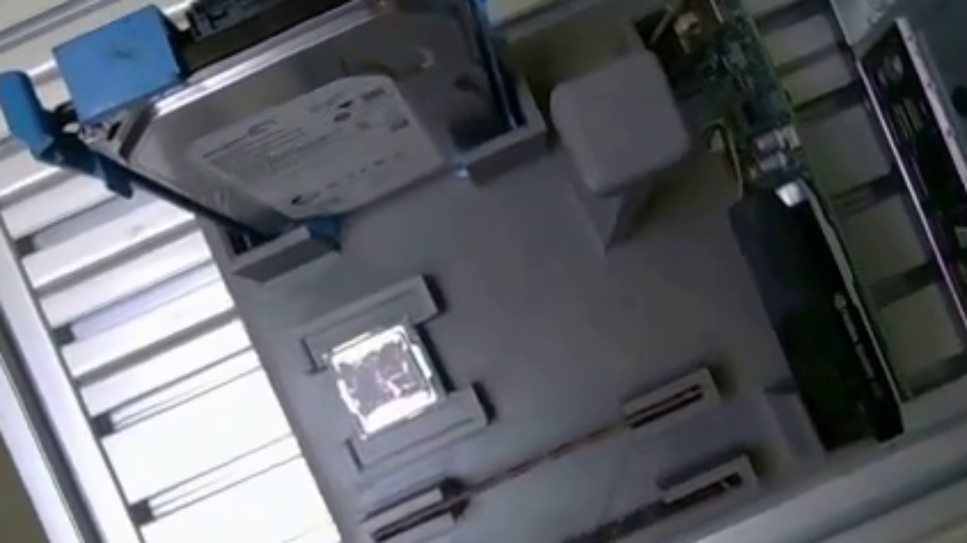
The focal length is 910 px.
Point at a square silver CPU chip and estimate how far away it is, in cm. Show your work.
Pixel: (386, 372)
Opposite edges: (363, 335), (406, 421)
Size in pixels = √((406 − 363)² + (421 − 335)²) = 96 px
Physical size ≈ 3.7 cm
Distance = focal length × physical size ÷ size in pixels = 910 × 3.7 ÷ 96 = 35.1 cm
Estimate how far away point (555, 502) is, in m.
0.361
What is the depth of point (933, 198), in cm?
33.9
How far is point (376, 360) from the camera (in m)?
0.349
